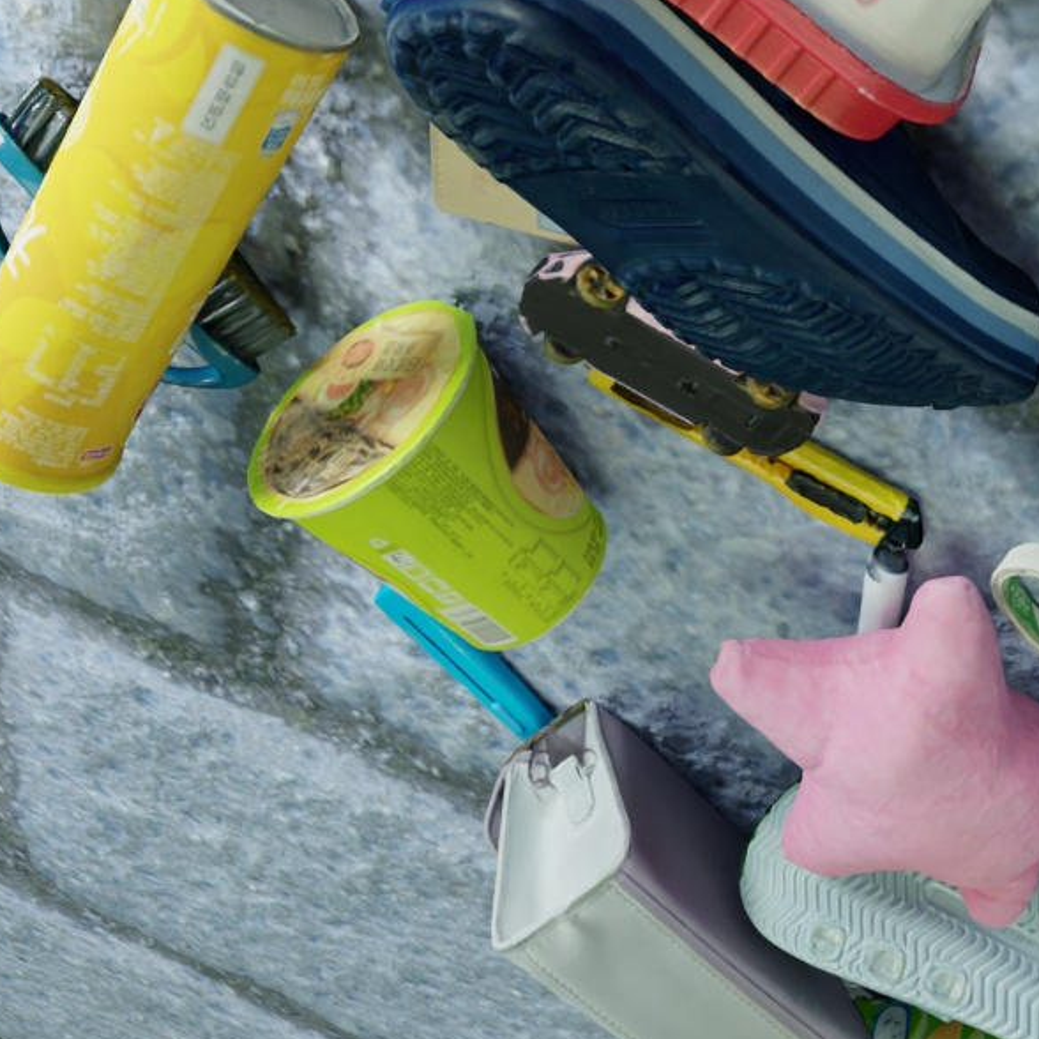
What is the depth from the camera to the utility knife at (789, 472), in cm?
65.3
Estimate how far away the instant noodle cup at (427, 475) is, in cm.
67.7
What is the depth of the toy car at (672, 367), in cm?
60.8
